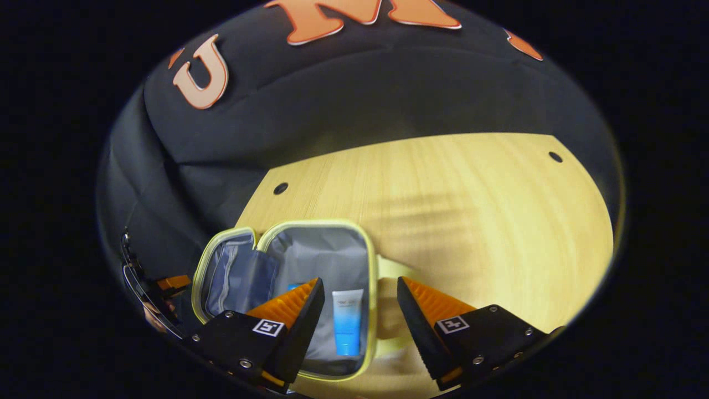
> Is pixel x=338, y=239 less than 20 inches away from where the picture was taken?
yes
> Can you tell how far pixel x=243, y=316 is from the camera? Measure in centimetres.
6.4 centimetres
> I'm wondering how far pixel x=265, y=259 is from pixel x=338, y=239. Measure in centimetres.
14.2 centimetres
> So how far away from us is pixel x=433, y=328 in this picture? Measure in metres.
0.065 metres
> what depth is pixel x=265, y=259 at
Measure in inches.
11.0 inches
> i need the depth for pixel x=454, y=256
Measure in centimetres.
25.2 centimetres
